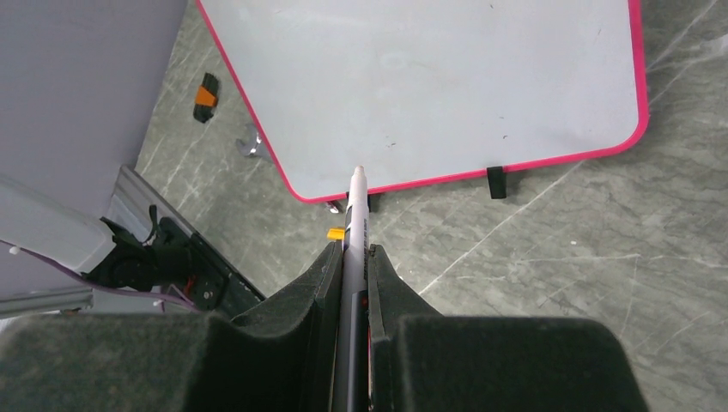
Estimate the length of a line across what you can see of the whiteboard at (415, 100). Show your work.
Actual size ≈ 34.4 cm
Edge pixels: (245, 100), (646, 100)
Size in the image = 646 - 245 = 401 px
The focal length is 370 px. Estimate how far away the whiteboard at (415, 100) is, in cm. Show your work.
Distance = focal length * actual size / size in the image = 370 * 34.4 / 401 = 31.7 cm
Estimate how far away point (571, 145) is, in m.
0.295
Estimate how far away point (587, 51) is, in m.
0.264
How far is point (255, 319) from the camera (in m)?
0.073
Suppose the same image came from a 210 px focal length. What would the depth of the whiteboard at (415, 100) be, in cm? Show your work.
Distance = focal length * actual size / size in the image = 210 * 34.4 / 401 = 18.0 cm
